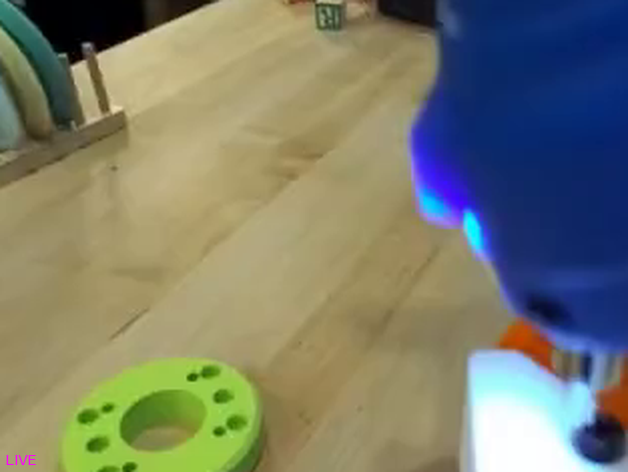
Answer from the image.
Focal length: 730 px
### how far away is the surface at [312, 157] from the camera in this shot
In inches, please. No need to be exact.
~24 inches

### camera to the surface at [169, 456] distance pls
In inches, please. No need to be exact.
~13 inches

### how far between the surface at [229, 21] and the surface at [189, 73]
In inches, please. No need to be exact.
~7 inches

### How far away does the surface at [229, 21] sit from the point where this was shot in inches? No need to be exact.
~35 inches

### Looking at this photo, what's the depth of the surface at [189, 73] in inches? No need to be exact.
~30 inches

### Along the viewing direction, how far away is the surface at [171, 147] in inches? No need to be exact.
~25 inches

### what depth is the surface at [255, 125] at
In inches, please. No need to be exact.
~26 inches

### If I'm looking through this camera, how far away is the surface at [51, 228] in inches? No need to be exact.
~21 inches

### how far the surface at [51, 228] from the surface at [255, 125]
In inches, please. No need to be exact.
~8 inches

